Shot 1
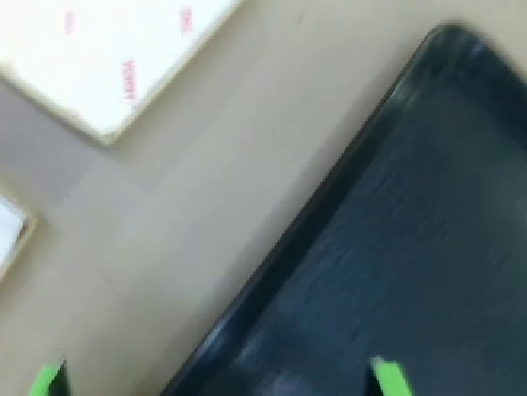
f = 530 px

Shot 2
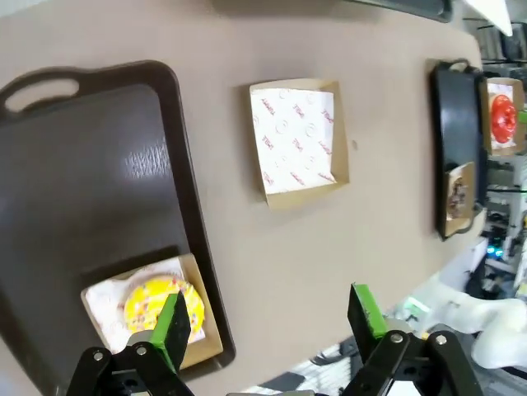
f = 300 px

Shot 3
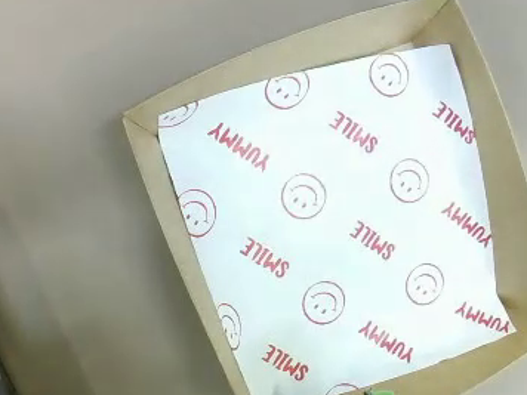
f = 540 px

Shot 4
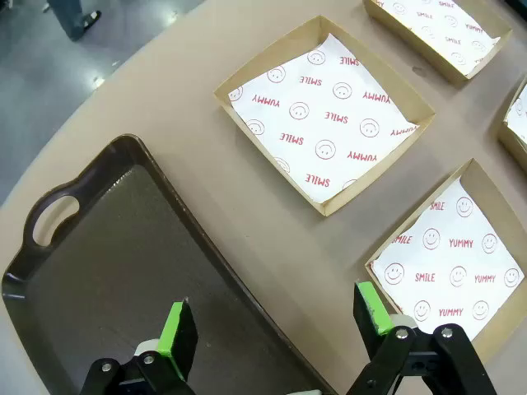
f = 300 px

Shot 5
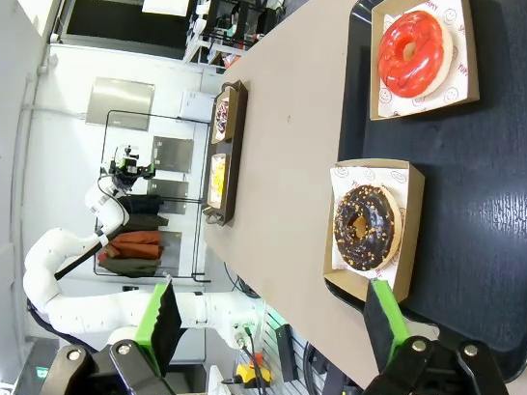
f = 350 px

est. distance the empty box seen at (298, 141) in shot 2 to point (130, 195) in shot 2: 22 centimeters
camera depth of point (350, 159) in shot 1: 25 centimeters
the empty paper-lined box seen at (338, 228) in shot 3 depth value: 21 centimeters
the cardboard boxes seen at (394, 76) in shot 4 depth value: 22 centimeters
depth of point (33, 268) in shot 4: 28 centimeters
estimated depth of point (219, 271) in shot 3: 20 centimeters
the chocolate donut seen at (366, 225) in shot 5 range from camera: 36 centimeters
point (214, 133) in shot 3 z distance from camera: 20 centimeters
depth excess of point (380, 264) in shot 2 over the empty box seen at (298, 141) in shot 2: 13 centimeters
